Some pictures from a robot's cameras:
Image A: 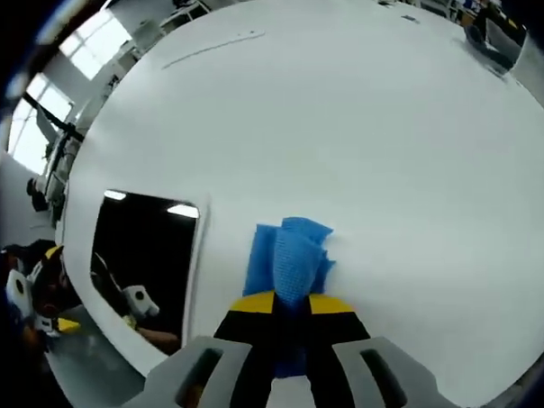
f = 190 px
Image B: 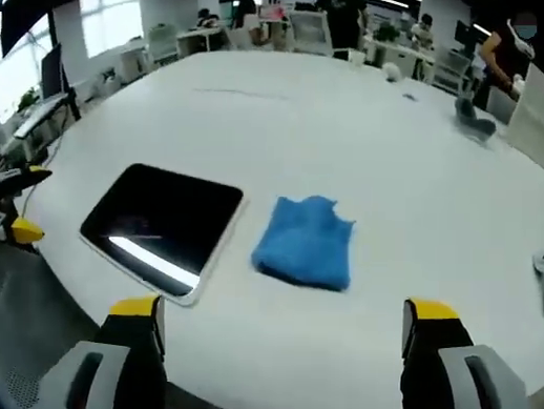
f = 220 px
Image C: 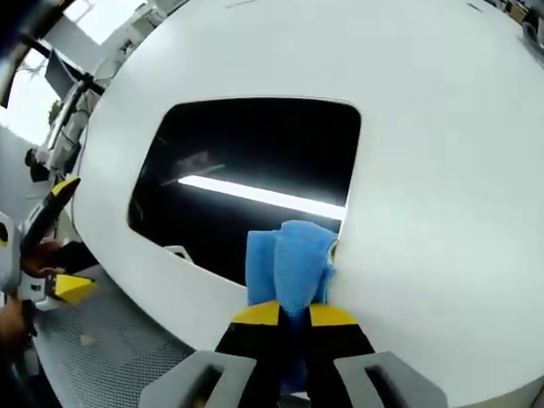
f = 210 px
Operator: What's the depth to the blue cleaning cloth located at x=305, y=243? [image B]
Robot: 22.2 centimeters
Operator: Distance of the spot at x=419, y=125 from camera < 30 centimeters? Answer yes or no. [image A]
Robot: yes
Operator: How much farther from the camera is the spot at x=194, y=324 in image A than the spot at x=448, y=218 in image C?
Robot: 2.6 centimeters
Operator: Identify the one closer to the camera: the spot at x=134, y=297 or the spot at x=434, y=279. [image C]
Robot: the spot at x=434, y=279
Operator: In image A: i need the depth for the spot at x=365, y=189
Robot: 13.4 centimeters
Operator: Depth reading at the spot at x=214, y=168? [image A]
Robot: 17.5 centimeters
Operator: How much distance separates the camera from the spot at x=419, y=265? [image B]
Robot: 21.8 centimeters
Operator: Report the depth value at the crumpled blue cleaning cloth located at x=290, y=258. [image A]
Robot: 10.2 centimeters
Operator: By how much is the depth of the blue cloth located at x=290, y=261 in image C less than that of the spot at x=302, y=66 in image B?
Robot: 62.7 centimeters
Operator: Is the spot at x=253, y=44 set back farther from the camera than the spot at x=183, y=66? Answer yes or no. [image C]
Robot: no
